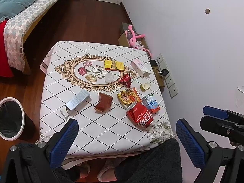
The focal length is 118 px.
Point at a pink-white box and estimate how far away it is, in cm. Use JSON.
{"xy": [139, 68], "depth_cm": 59.7}
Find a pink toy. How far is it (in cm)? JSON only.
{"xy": [133, 39], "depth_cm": 126.2}
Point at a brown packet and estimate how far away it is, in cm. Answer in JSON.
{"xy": [103, 105], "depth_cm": 43.1}
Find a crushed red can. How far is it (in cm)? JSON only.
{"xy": [140, 115], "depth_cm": 44.6}
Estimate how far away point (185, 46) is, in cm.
81.0
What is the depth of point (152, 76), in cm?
64.7
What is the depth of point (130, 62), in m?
0.644
